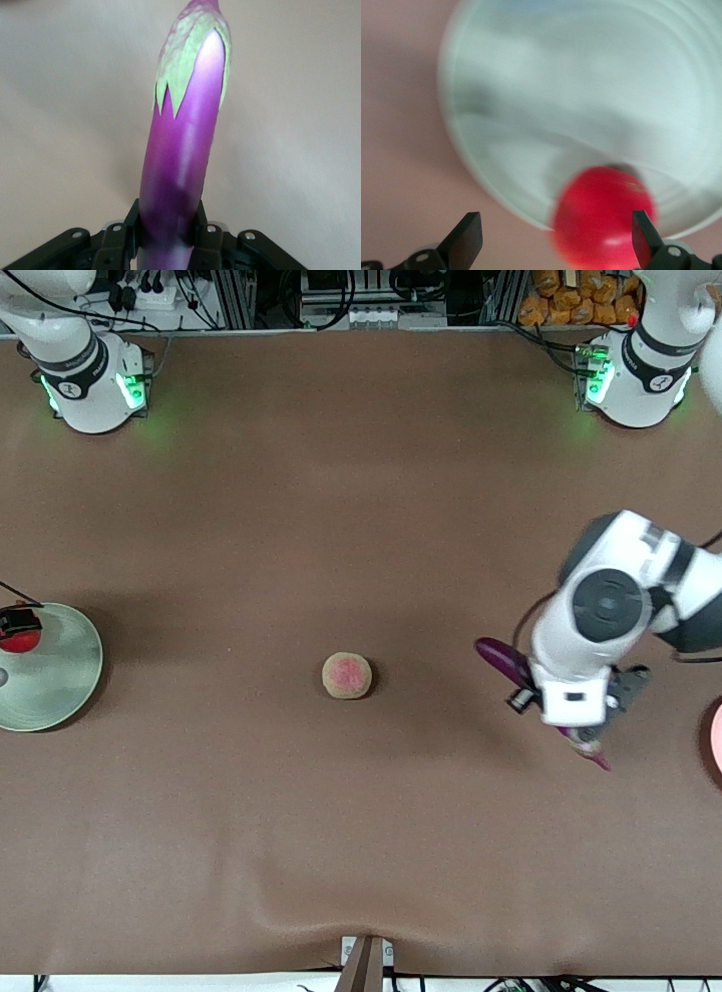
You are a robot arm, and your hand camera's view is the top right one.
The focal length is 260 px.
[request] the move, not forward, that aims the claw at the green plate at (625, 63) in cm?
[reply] 5 centimetres right, then 10 centimetres up
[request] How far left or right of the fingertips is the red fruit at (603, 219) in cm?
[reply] 3 centimetres right
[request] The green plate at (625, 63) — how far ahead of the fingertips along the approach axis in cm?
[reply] About 2 centimetres
